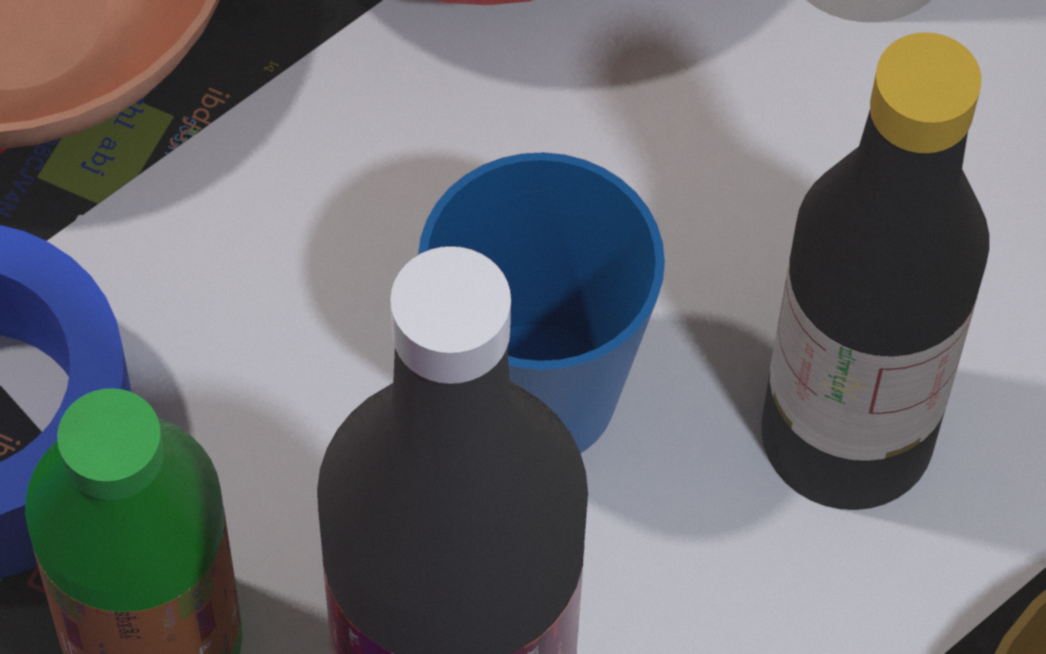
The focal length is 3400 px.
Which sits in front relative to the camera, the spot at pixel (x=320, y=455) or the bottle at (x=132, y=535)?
bottle at (x=132, y=535)
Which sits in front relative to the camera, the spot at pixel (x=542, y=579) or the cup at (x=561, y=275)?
spot at pixel (x=542, y=579)
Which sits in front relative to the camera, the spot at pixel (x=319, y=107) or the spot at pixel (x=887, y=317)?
spot at pixel (x=887, y=317)
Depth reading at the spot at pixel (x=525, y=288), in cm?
116.3
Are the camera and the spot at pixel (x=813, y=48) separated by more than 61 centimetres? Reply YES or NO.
YES
